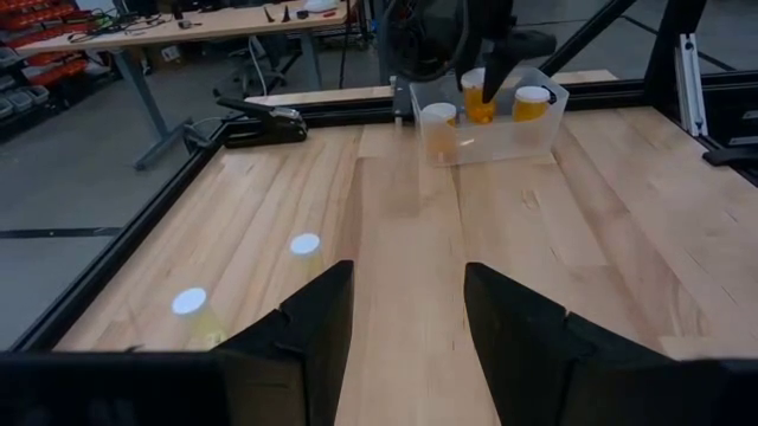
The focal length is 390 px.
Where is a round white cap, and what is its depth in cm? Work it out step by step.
Position in the image: (191, 299)
Opposite edges: (172, 306), (205, 296)
Span in the image = √((205 − 172)² + (306 − 296)²) = 34 px
Actual span ≈ 2.5 cm
Depth = focal length × actual span ÷ span in the image = 390 × 2.5 ÷ 34 = 28.7 cm
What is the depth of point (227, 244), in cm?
44.8
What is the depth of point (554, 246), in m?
0.390
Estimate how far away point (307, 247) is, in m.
0.333
